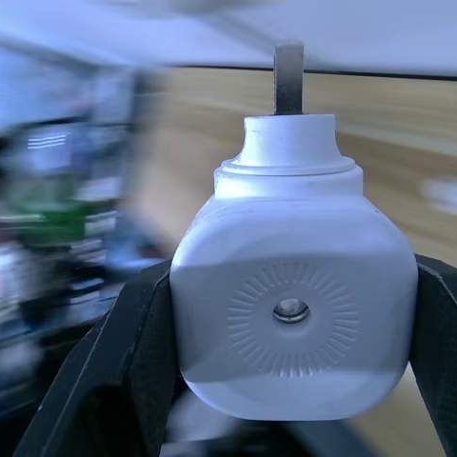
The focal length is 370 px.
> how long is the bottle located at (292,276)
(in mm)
92 mm.
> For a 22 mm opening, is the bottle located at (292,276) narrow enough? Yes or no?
No.
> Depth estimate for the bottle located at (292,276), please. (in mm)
79 mm.
